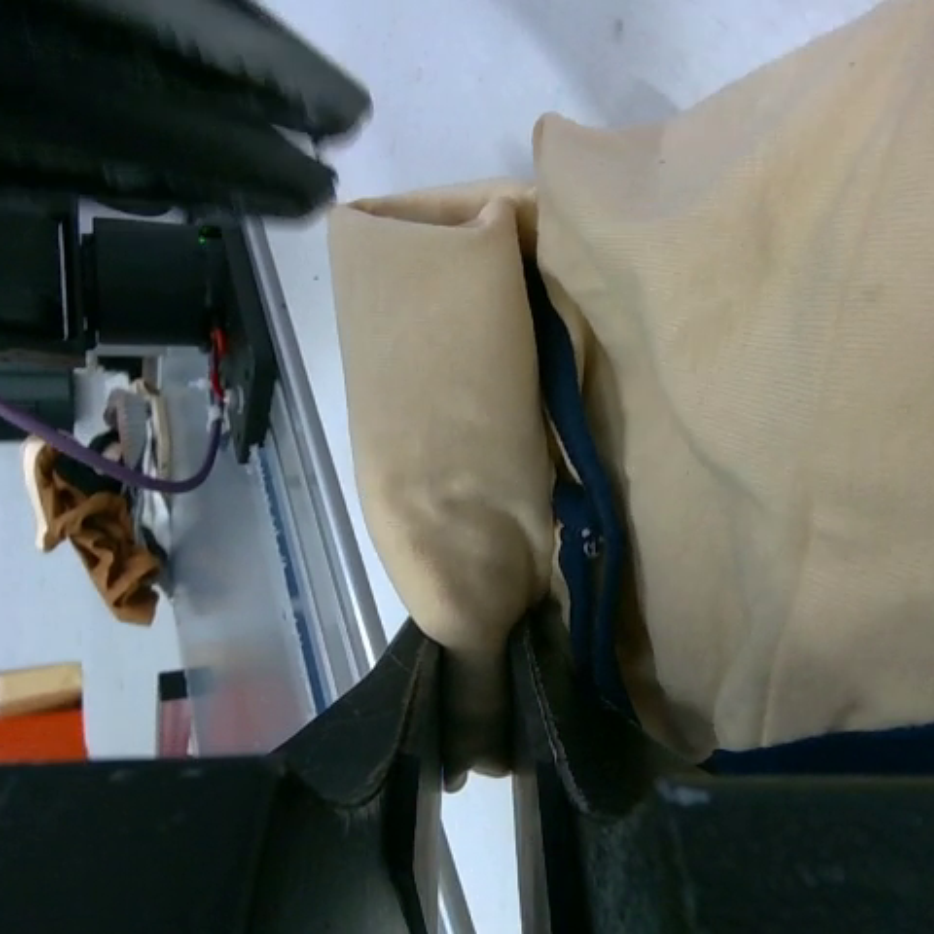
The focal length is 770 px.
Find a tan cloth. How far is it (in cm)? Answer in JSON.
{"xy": [818, 281], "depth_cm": 6.7}
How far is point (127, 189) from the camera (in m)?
0.09
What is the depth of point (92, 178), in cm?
8.8
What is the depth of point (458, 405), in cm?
12.2
